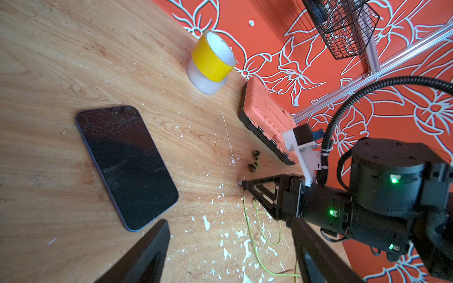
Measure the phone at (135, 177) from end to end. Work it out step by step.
Real span ≈ 14.8 cm
Opposite edges: (102, 108), (155, 217)
Apparent span = √((155 - 102)² + (217 - 108)²) = 121 px
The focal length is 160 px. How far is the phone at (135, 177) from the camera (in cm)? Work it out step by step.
Depth = focal length × real span / apparent span = 160 × 14.8 / 121 = 19.6 cm
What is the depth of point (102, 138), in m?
0.19
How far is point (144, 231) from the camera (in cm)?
18.4
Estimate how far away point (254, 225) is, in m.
0.31
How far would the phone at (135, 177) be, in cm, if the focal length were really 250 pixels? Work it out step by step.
Depth = focal length × real span / apparent span = 250 × 14.8 / 121 = 30.6 cm
